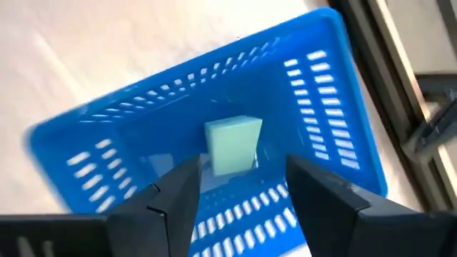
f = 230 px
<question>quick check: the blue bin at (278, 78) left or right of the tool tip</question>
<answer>Right</answer>
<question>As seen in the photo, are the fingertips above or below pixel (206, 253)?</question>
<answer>Above</answer>
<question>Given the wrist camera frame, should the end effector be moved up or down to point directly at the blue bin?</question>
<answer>Up</answer>
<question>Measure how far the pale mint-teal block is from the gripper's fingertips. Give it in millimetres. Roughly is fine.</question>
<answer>About 42 mm</answer>
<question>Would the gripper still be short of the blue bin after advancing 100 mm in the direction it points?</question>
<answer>Nope</answer>
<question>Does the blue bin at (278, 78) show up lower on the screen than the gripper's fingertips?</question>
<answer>Nope</answer>
